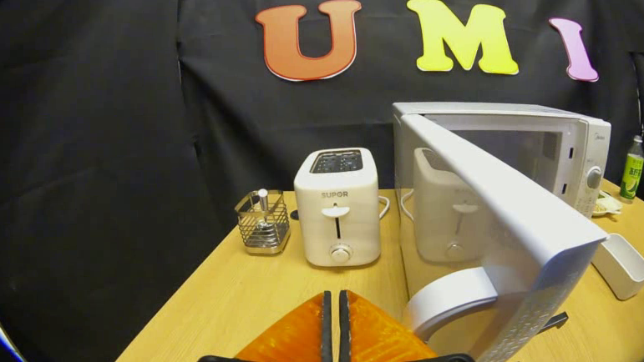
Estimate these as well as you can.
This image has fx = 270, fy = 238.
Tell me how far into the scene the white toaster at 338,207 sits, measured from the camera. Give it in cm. 33.7cm
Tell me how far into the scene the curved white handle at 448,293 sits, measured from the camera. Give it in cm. 9.9cm
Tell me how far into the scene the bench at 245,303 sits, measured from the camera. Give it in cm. 31.8cm
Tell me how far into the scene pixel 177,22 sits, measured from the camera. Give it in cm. 58.2cm
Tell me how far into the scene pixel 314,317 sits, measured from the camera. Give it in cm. 10.9cm
